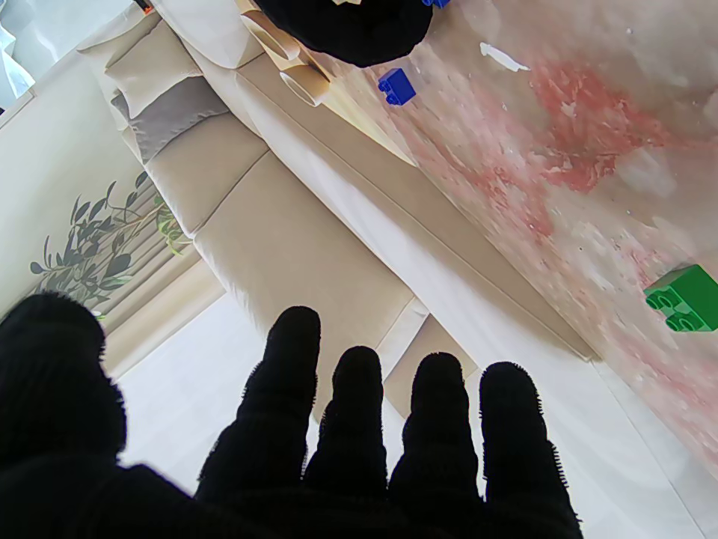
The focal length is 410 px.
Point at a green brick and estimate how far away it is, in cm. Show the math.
Location: (691, 299)
Opposite edges: (667, 324), (714, 281)
Size in pixels = √((714 − 667)² + (324 − 281)²) = 64 px
Real size ≈ 3.4 cm
Depth = focal length × real size / size in pixels = 410 × 3.4 / 64 = 21.8 cm
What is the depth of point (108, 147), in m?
0.813
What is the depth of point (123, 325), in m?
0.672
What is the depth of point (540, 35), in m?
0.207
